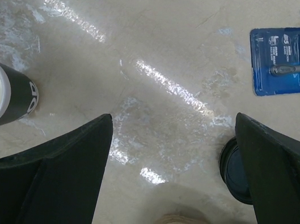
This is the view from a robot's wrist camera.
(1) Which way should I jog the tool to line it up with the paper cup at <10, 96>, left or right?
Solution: Left.
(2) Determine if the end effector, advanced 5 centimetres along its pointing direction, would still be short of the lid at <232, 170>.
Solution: Nope.
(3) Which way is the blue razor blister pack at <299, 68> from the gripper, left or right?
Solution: Right.
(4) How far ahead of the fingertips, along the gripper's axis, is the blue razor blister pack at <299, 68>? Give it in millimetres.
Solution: 167 millimetres.
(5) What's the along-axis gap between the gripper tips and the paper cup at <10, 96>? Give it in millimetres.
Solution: 44 millimetres.
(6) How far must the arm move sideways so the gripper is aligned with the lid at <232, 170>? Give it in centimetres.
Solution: Right by 7.9 centimetres.
